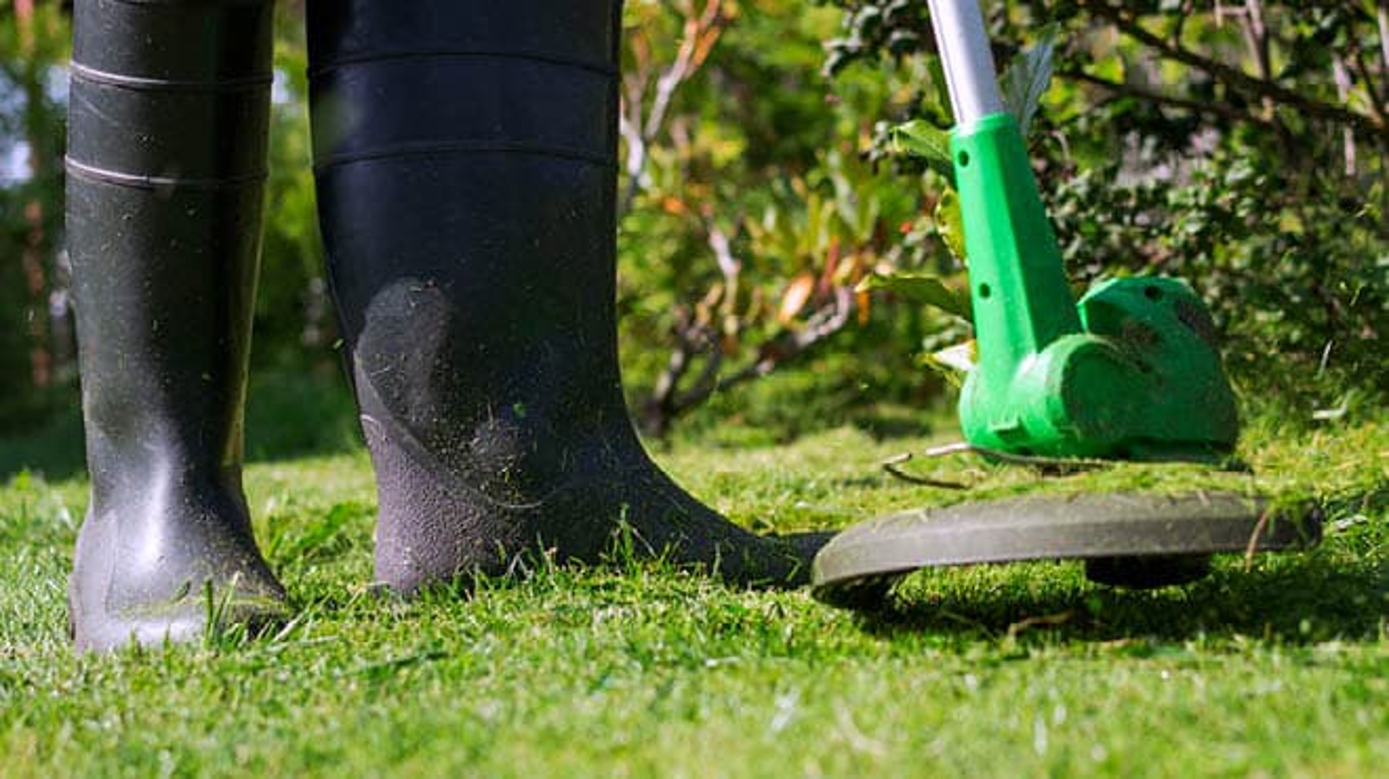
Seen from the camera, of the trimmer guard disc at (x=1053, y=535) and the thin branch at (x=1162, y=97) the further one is the thin branch.
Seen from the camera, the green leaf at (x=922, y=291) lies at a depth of 147.0 centimetres.
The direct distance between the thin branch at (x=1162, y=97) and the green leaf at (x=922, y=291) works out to 59.7 centimetres.
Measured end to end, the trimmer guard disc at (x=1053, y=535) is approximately 24.8 centimetres.
